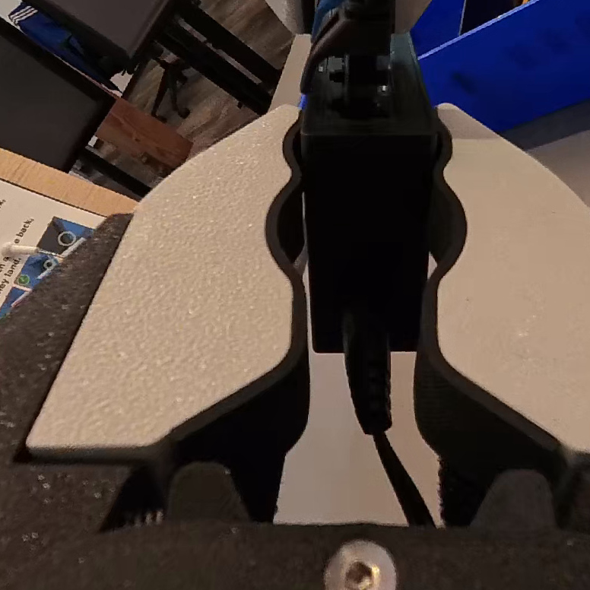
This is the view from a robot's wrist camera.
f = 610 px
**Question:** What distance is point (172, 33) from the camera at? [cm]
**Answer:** roughly 100.4 centimetres

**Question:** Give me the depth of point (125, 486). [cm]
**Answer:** roughly 6.8 centimetres

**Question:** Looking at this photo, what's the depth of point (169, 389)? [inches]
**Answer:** roughly 2.9 inches

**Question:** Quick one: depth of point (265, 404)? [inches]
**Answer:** roughly 3.0 inches

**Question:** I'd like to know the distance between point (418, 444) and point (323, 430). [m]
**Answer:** roughly 0.089 metres

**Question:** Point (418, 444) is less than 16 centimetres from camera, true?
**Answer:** no

